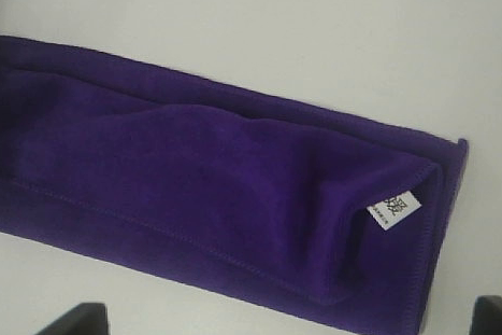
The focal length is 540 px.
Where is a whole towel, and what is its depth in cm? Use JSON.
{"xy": [189, 175], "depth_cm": 32.0}
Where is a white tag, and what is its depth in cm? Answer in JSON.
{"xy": [400, 209], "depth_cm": 29.2}
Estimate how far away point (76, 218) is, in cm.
33.6
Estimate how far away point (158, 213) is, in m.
0.33
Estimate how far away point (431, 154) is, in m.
0.29
